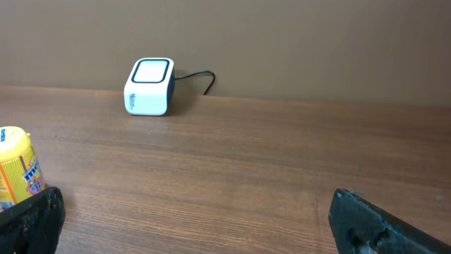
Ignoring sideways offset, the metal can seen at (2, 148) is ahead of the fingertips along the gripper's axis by 0.19 meters.
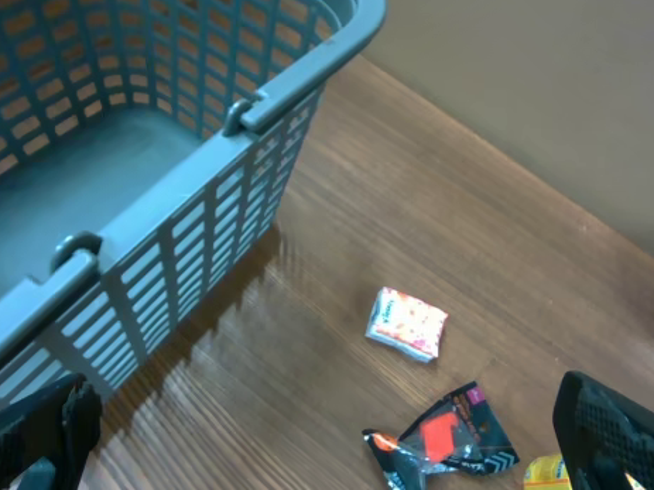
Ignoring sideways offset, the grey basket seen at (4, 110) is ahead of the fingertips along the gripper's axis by 0.34 meters.
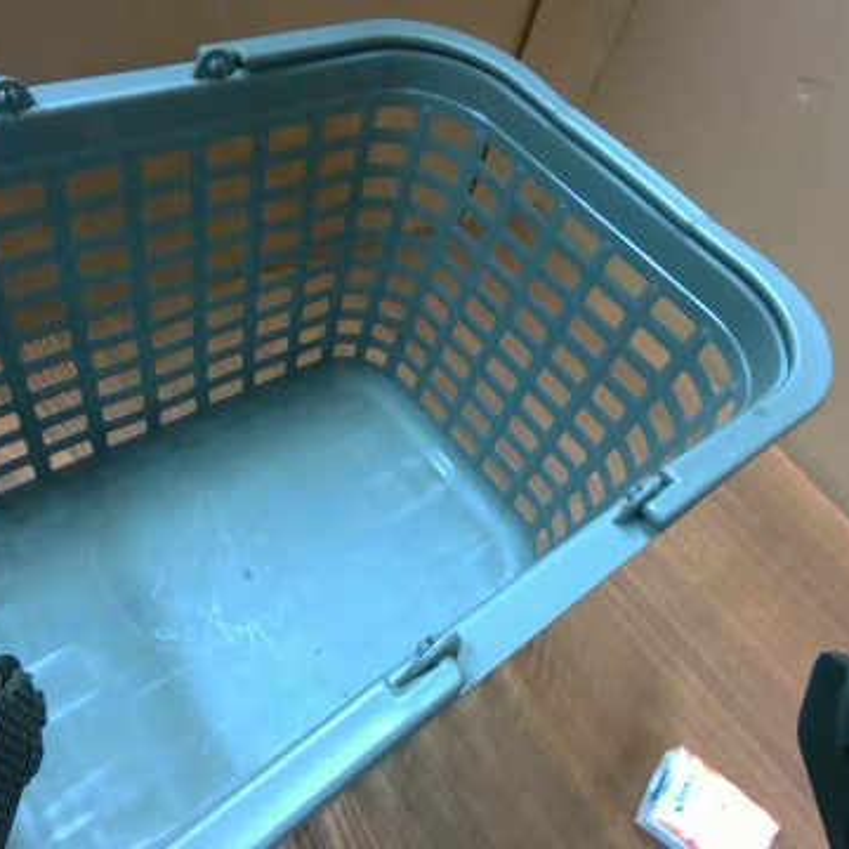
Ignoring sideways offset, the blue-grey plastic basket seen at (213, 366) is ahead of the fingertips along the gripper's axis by 0.40 meters.
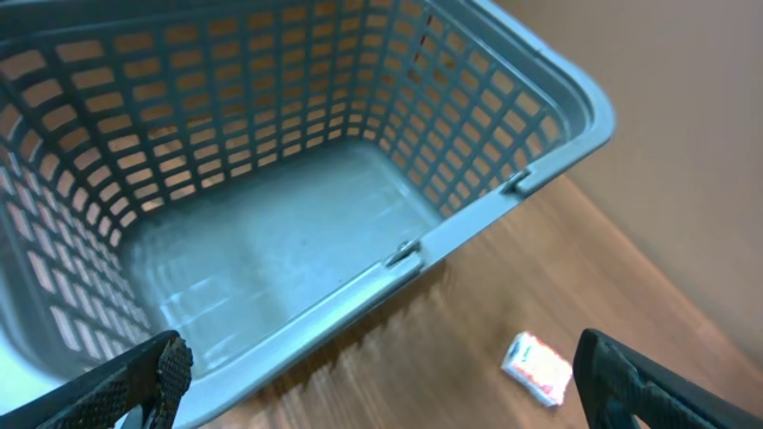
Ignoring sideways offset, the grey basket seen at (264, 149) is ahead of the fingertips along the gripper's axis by 0.40 meters.
